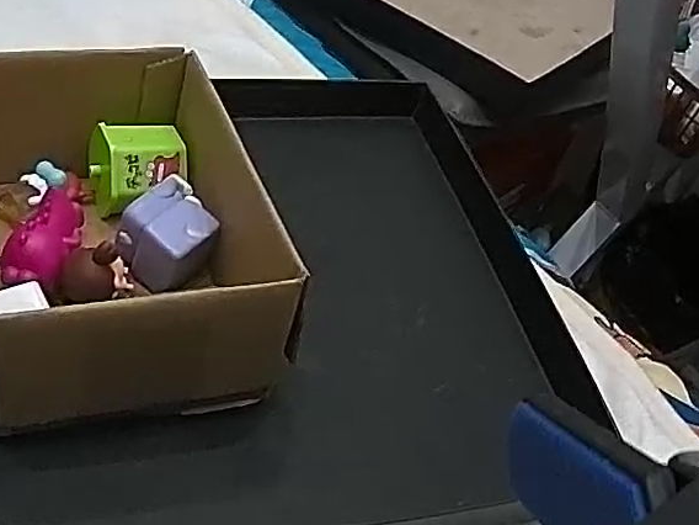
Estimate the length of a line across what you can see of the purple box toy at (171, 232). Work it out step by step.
Physical span ~ 5.5 cm
Endpoints: (129, 266), (205, 207)
Apparent span = sqrt((205 - 129)**2 + (266 - 207)**2) = 96 px
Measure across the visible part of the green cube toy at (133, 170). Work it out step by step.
Physical span ~ 5.8 cm
Endpoints: (86, 170), (182, 170)
Apparent span = 182 - 86 = 96 px
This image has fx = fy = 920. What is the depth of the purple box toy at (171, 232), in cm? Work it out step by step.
Distance from the camera = focal length * physical span / apparent span = 920 * 5.5 / 96 = 52.7 cm
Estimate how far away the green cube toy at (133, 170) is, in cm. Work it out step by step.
Distance from the camera = focal length * physical span / apparent span = 920 * 5.8 / 96 = 55.6 cm
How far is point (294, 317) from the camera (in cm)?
45.4
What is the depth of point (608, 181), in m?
0.891
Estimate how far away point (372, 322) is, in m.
0.555
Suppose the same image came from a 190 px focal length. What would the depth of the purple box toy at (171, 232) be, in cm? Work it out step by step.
Distance from the camera = focal length * physical span / apparent span = 190 * 5.5 / 96 = 10.9 cm
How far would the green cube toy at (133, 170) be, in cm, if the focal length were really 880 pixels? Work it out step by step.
Distance from the camera = focal length * physical span / apparent span = 880 * 5.8 / 96 = 53.2 cm
